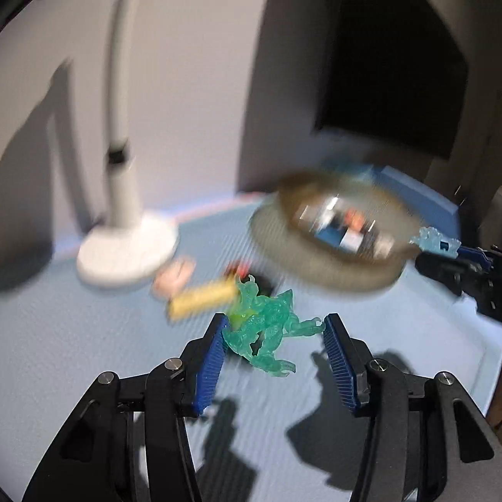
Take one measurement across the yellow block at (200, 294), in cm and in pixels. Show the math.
Actual span ≈ 2.9 cm
Edges: (198, 286), (206, 311)
Apparent span = √((206 − 198)² + (311 − 286)²) = 26 px
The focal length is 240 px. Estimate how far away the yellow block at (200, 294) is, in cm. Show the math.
Distance = focal length × actual span / apparent span = 240 × 2.9 / 26 = 26.8 cm
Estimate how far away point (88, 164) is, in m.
0.267
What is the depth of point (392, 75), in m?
0.368
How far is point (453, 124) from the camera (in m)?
0.691
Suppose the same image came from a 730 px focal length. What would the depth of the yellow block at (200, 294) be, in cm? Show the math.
Distance = focal length × actual span / apparent span = 730 × 2.9 / 26 = 81.4 cm
